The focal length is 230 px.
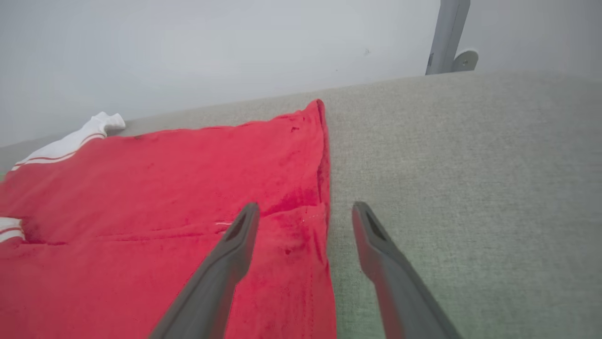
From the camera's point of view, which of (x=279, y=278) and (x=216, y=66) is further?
(x=216, y=66)

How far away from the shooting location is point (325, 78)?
0.457m

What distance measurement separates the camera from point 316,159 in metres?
0.206

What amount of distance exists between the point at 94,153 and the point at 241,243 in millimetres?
335

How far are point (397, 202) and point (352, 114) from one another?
0.373 feet

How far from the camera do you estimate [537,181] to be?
16.5 centimetres

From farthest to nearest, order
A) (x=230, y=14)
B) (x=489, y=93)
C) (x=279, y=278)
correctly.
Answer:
(x=230, y=14), (x=489, y=93), (x=279, y=278)

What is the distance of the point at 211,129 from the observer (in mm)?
275

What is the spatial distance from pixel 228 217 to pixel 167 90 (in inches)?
16.52

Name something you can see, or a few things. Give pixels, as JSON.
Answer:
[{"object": "grey metal post", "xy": [444, 37]}]

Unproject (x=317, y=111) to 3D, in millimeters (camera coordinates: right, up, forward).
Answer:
(19, 59, 248)

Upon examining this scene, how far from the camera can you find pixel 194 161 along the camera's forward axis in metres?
0.245

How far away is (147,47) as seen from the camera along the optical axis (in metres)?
0.415

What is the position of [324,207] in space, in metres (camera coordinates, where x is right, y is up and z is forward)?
(0.018, -0.030, 0.175)

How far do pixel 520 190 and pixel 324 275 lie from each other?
156mm

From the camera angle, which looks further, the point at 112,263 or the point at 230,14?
the point at 230,14

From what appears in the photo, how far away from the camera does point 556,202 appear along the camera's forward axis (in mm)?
153

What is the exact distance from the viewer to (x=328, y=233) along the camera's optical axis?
0.173m
